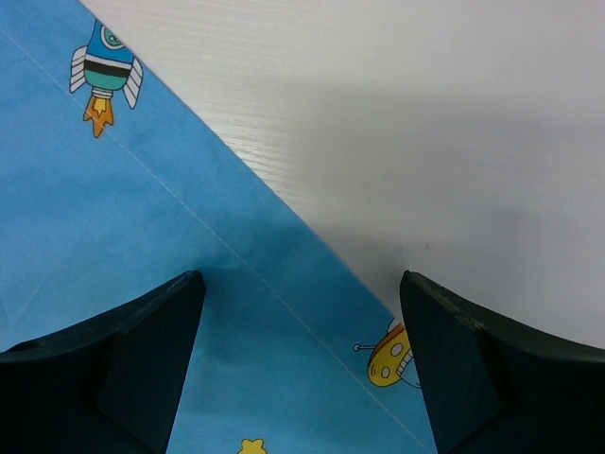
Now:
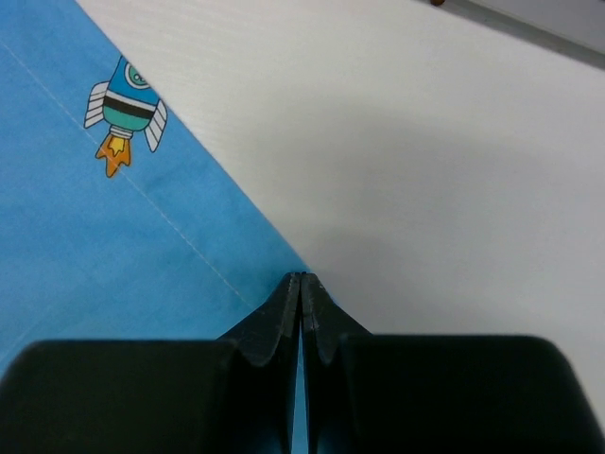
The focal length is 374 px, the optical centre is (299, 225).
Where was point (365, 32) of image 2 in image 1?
out of view
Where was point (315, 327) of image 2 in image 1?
on the gripper
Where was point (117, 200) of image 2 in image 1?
[106, 158]
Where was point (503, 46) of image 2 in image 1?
out of view
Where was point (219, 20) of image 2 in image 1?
out of view
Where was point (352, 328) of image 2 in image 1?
on the gripper
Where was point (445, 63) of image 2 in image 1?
out of view
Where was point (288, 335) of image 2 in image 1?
on the gripper
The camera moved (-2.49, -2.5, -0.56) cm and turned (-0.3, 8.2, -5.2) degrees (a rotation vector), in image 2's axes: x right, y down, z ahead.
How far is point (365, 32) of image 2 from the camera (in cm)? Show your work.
In image 1: out of view, so can't triangulate
Depth ≈ 14.2 cm
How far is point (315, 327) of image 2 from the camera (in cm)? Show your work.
In image 1: it moves with the camera, so can't triangulate
Depth ≈ 8.6 cm
